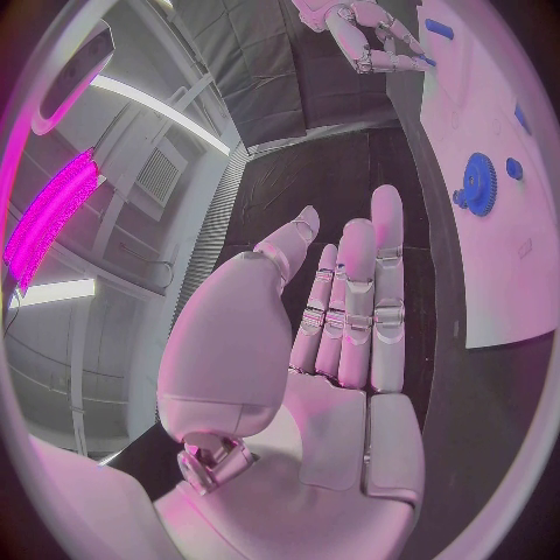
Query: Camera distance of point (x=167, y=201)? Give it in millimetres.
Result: About 1554 mm from the camera.
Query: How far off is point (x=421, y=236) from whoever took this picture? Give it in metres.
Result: It's 0.612 m away.
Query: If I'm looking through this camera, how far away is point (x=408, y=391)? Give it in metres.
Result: Approximately 0.461 m.
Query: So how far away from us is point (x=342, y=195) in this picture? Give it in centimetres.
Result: It's roughly 84.4 cm from the lens.
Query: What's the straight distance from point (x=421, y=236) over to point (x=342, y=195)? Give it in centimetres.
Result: The distance is about 47.8 cm.
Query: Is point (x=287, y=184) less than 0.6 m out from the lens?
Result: no
